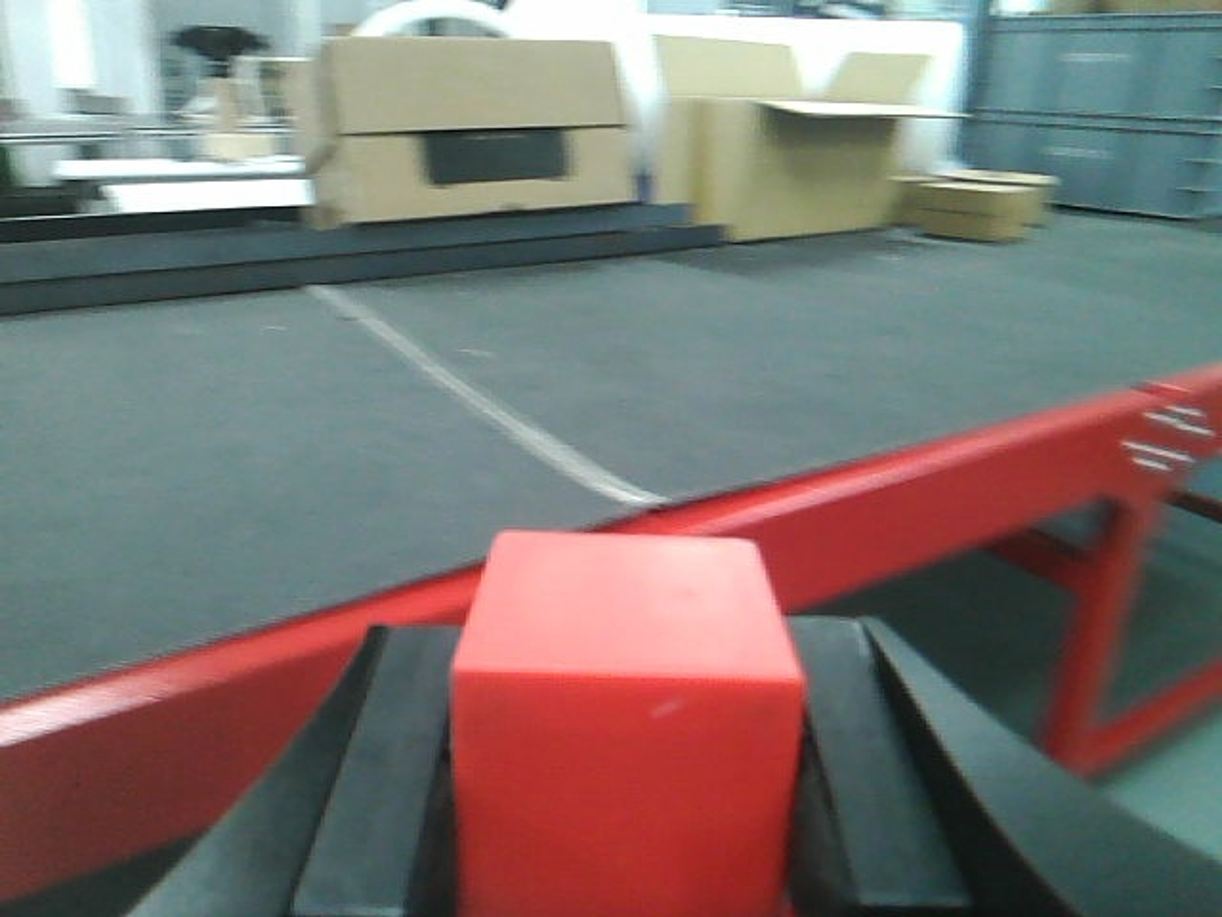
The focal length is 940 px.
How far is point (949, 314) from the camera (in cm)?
138.0
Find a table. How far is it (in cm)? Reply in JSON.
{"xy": [917, 488], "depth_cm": 77.8}
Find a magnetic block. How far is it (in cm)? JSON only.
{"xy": [629, 738], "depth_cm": 9.1}
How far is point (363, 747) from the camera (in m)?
0.09
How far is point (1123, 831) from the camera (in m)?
0.07
